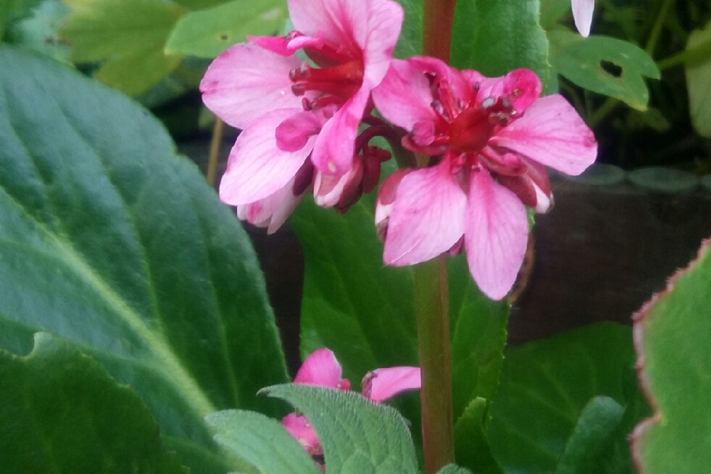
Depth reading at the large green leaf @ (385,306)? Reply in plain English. From the look of it, the large green leaf @ (385,306) is 7.1in from the camera.
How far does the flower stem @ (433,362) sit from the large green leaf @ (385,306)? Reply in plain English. A straight line from the large green leaf @ (385,306) to the flower stem @ (433,362) would be 1.7in long.
